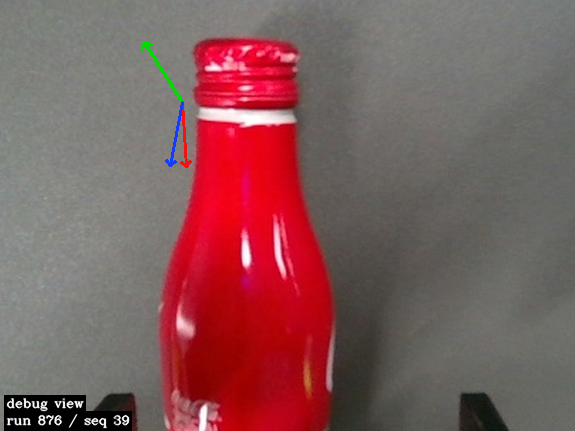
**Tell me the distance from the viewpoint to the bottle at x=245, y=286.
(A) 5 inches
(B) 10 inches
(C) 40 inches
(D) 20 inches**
(A) 5 inches

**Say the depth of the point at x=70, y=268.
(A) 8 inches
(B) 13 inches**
(A) 8 inches

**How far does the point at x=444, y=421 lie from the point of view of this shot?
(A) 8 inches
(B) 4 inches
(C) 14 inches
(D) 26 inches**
(A) 8 inches

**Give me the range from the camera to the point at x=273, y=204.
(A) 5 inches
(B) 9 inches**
(A) 5 inches

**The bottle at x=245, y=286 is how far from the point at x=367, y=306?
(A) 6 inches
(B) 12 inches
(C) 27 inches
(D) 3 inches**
(D) 3 inches

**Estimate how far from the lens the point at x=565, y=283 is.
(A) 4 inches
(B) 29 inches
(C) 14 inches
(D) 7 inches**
(D) 7 inches

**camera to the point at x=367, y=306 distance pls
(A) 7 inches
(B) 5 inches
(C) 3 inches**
(A) 7 inches

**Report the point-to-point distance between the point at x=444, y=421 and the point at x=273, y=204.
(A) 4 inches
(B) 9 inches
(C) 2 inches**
(A) 4 inches

